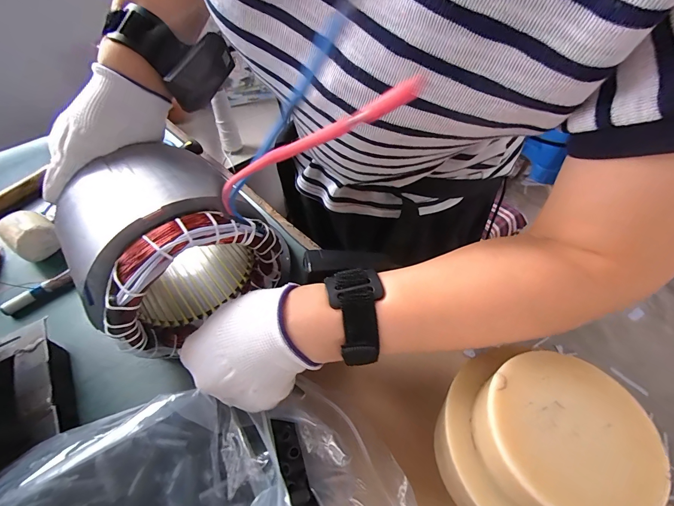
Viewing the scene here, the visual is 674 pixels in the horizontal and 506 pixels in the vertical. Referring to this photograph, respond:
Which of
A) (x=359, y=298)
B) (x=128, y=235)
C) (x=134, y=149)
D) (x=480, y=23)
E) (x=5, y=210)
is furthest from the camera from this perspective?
(x=5, y=210)

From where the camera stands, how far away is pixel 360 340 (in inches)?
7.68

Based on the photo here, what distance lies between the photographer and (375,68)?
0.167 metres

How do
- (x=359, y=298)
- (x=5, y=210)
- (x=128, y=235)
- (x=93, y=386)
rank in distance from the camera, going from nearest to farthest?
(x=359, y=298), (x=128, y=235), (x=93, y=386), (x=5, y=210)

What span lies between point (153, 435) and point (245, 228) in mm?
160

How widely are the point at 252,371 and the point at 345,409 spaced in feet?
0.280

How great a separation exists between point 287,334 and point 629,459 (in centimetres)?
18.9

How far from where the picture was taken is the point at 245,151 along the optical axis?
0.870 metres

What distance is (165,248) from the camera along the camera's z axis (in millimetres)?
212

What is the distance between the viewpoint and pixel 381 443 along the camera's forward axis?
241 mm

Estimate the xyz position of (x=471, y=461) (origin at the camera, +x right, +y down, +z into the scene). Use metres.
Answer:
(0.078, 0.122, 0.187)

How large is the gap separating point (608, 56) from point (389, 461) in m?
0.259

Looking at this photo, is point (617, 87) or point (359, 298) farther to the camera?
point (359, 298)

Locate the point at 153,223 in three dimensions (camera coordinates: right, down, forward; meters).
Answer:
(-0.129, -0.021, 0.226)

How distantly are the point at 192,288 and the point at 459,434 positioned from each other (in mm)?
262

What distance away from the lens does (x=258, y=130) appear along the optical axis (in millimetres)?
877

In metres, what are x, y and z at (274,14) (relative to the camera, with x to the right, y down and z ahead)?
(-0.036, -0.138, 0.186)

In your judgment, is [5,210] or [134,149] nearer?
[134,149]

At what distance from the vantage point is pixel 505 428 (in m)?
0.169

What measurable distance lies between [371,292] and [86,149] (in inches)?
10.09

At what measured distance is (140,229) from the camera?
0.222m

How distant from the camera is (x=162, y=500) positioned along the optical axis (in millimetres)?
204

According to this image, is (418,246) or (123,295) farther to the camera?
(418,246)
